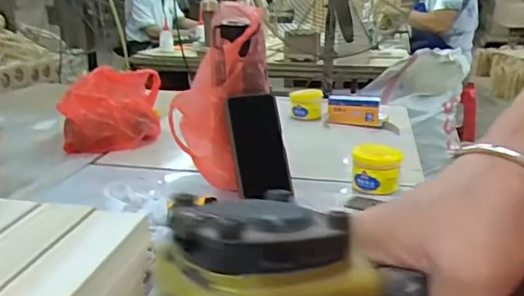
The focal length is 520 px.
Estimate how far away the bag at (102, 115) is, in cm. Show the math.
Endpoints: (57, 109), (155, 109)
Physical size ~ 20.3 cm
Apparent size = 155 - 57 = 98 px
Depth = focal length * physical size / apparent size = 520 * 20.3 / 98 = 107.7 cm
